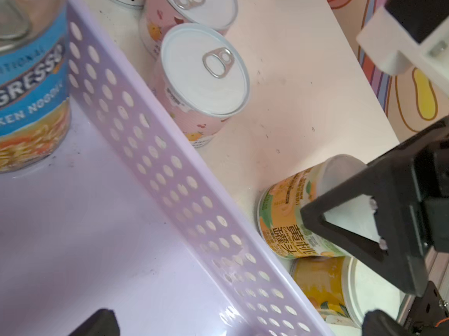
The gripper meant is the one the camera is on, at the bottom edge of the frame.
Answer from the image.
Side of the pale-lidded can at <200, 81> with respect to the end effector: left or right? For the pale-lidded can at <200, 81>, it's left.
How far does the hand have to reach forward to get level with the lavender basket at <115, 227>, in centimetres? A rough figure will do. Looks like 9 centimetres.
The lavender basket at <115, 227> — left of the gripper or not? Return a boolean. true
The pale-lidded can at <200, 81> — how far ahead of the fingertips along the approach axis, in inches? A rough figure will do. The pale-lidded can at <200, 81>: 5 inches.
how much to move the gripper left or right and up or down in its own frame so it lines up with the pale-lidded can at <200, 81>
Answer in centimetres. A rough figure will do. The gripper should go 3 centimetres left and 6 centimetres up.
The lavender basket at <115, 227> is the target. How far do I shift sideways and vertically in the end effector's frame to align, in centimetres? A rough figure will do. Shift 9 centimetres left and 3 centimetres down.
